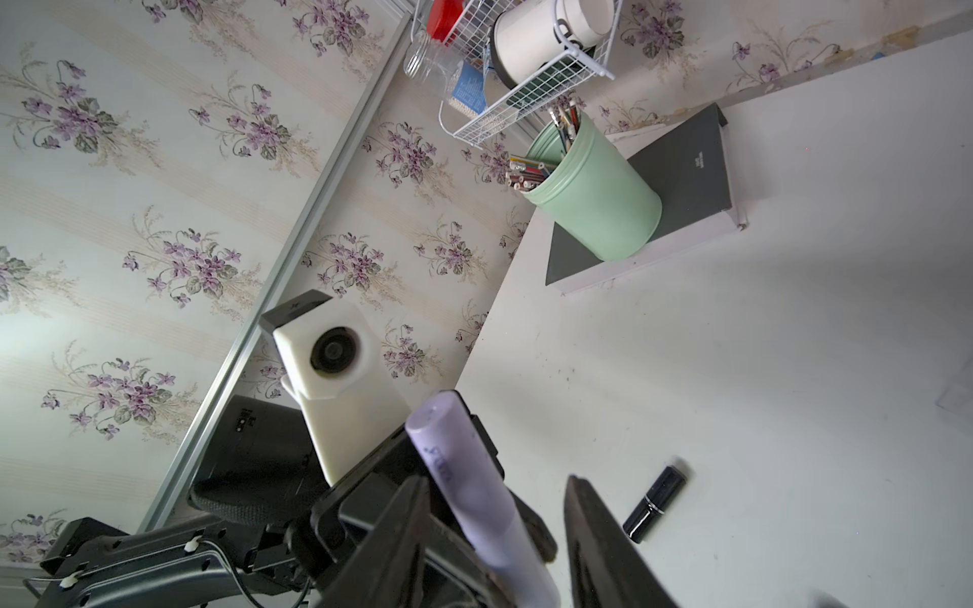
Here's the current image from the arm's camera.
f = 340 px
1. what's the side-to-side gap from the fingers to the mint-green pen cup seen at (596,197)
Best guess: 11.7 centimetres to the right.
2. What's the left-right and up-down distance between where the gripper is pointing and the organizer seen at (572,66)?
8.4 centimetres to the right and 13.5 centimetres up.
3. How much distance separates the camera from the organizer seen at (572,66)?
Roughly 36.1 centimetres from the viewpoint.
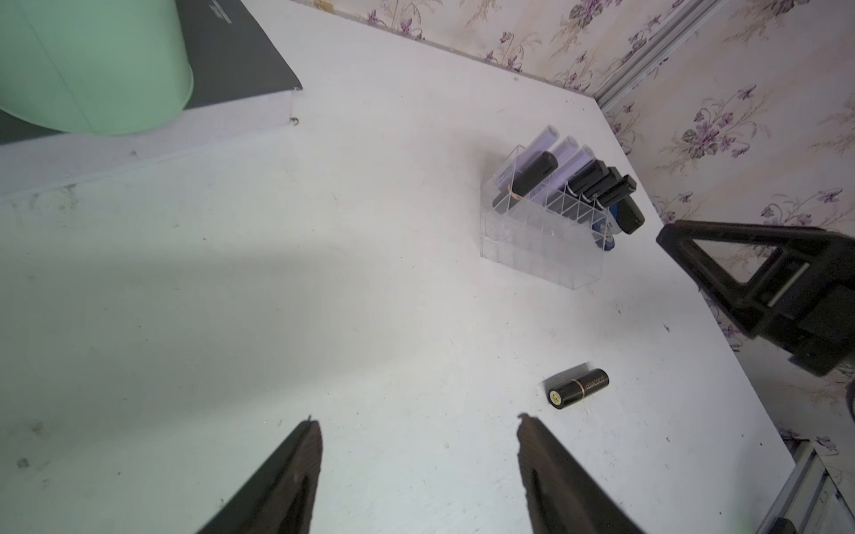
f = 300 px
4. what's the side-to-side gap from the fingers to the organizer seen at (541,236)
Best guess: 15.7 centimetres to the right.
5. How much distance separates the camera from the organizer seen at (541,236)?
Roughly 39.4 centimetres from the viewpoint.
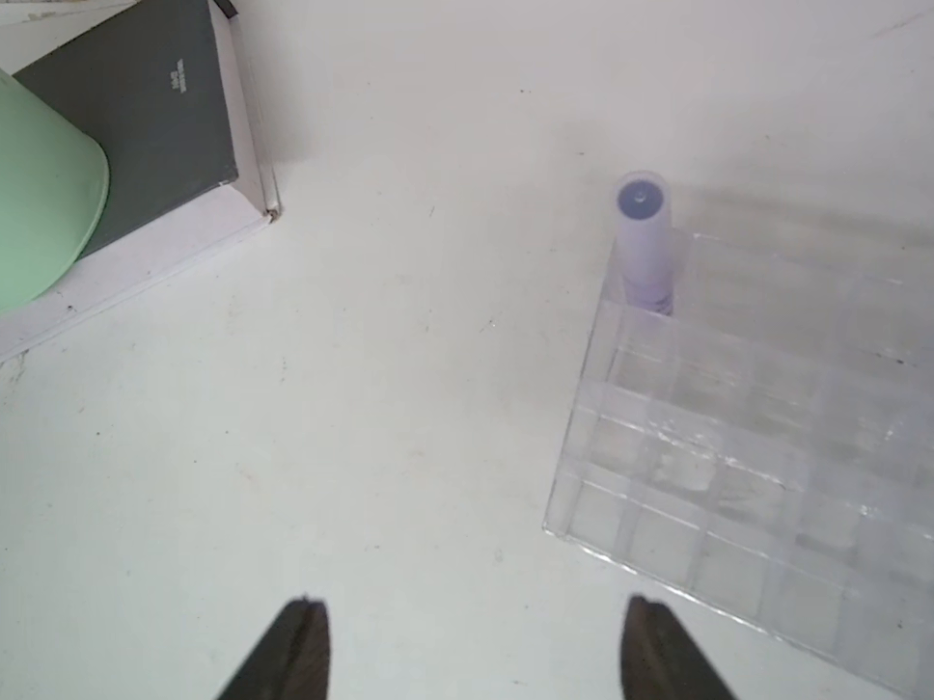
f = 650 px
6. what's the side-to-side gap from the fingers to the organizer seen at (865,456)
Best guess: 14.4 centimetres to the right.
7. How much distance separates the camera from the organizer seen at (865,456)?
Roughly 23.6 centimetres from the viewpoint.
